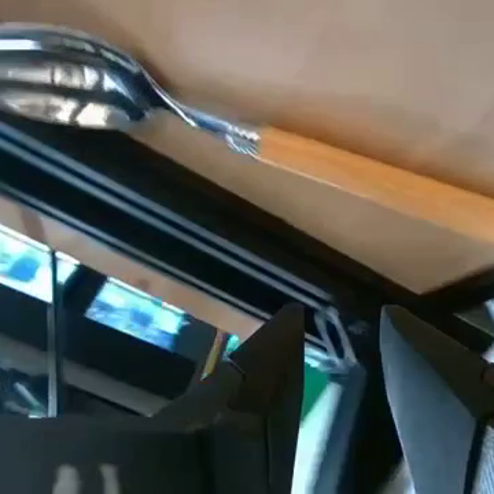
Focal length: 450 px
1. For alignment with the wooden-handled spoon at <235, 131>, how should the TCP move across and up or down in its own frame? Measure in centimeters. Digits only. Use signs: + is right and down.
[-3.6, -4.2]
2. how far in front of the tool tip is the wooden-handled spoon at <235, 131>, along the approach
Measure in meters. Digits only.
0.067
